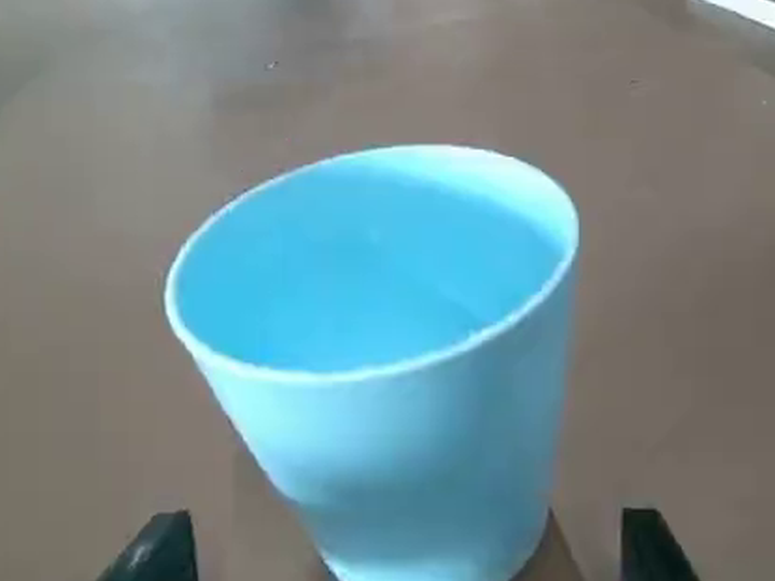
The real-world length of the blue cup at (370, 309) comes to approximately 3.8 in.
